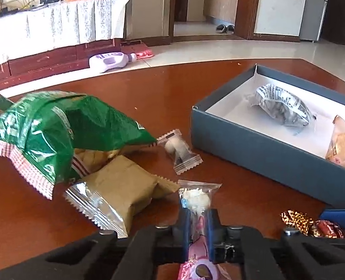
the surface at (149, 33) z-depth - 83.9 inches
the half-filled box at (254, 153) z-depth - 8.0 inches
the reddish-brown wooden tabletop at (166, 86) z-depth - 14.3 inches
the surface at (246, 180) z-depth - 8.3 inches
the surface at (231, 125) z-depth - 8.0 inches
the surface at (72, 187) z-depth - 7.0 inches
